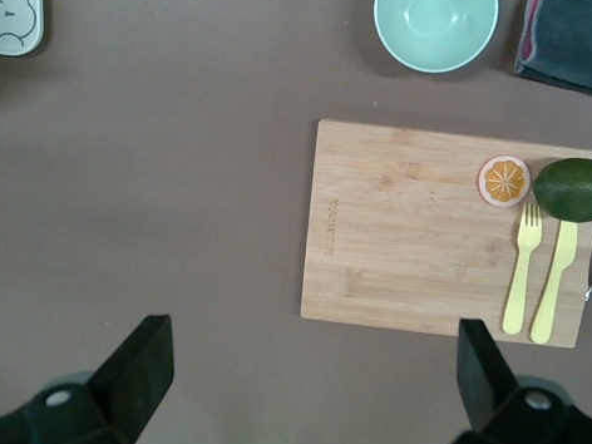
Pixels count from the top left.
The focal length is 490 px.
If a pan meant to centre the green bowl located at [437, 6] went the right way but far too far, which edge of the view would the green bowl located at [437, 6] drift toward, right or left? left
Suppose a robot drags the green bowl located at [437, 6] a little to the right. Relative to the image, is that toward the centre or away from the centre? away from the centre
